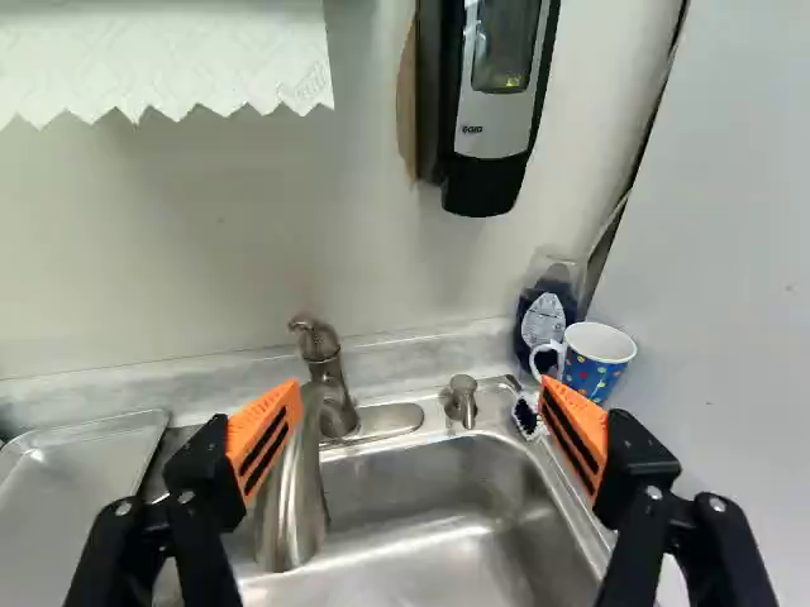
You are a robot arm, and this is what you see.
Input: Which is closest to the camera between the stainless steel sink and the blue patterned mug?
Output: blue patterned mug
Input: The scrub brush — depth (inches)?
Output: 17.4
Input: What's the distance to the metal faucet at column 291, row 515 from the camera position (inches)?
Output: 7.8
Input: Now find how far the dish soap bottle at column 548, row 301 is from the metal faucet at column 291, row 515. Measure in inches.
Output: 15.8
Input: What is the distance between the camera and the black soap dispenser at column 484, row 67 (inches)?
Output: 10.3
